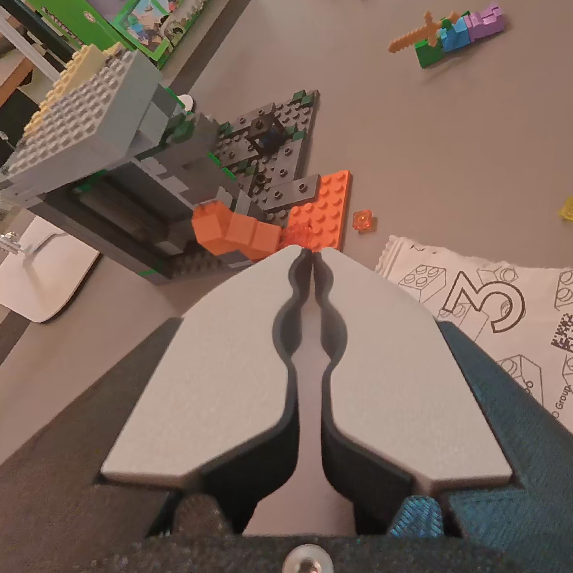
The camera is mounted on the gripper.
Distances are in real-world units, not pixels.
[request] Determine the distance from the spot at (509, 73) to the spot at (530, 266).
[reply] Around 10.5 centimetres.
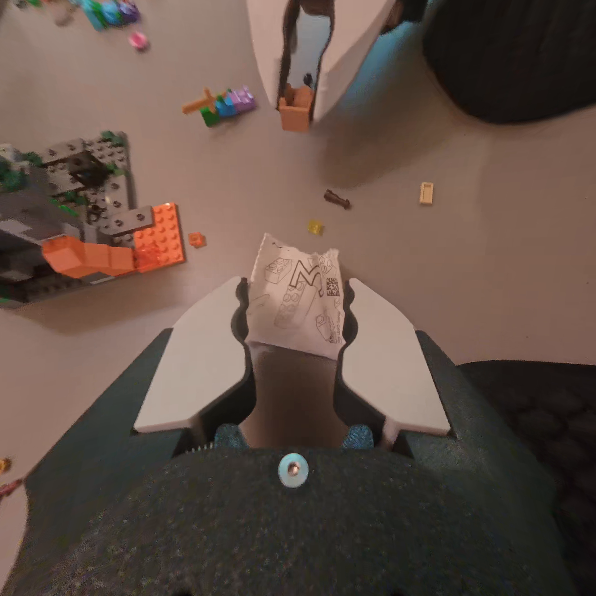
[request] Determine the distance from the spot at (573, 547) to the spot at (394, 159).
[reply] Around 22.8 centimetres.
